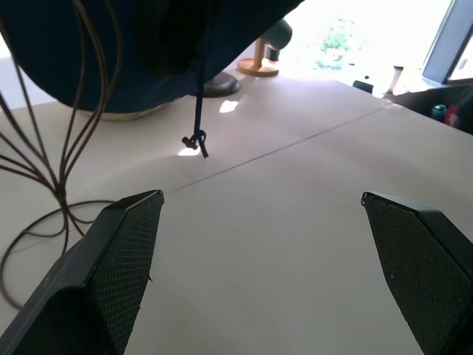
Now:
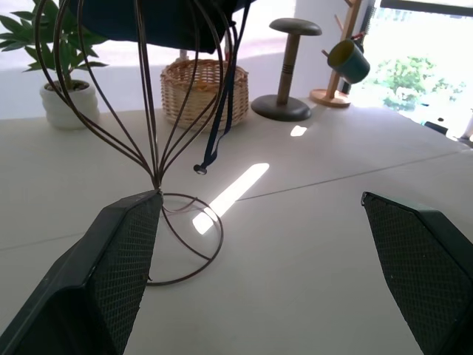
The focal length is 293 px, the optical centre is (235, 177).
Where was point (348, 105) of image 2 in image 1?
[277, 72]
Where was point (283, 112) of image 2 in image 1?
[210, 87]
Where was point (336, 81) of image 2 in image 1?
[262, 49]
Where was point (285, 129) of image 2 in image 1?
[214, 105]
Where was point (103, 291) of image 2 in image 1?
on the gripper
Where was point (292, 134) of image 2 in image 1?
[221, 110]
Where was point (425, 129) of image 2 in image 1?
[353, 90]
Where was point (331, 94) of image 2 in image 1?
[258, 63]
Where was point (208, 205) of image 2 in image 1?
hidden
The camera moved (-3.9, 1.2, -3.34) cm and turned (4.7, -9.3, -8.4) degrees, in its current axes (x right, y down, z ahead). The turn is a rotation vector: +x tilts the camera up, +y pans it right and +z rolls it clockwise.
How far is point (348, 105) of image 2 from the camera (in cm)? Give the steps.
In image 1: (277, 72)
Lens distortion: small
With the camera's turn undone = (277, 72) rotated by (-4.7, 9.3, 8.4) degrees = (339, 105)
Disparity in x = 339 - 348 = -9 px, too small to triangulate
Depth by eye ~ 86.0 cm
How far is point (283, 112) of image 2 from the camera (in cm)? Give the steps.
In image 1: (210, 87)
Lens distortion: small
With the camera's turn undone = (210, 87) rotated by (-4.7, 9.3, 8.4) degrees = (269, 113)
Disparity in x = 269 - 283 = -14 px
Pixels from centre = 269 - 235 = 34 px
Depth = (focal length * move right - pixels from centre * move ahead) / disparity = (293 * (-3.9) - 34 * (-3.34)) / (-14) = (-1142.7 - (-113.56)) / (-14) = -1029.14 / (-14) = 73.5 cm
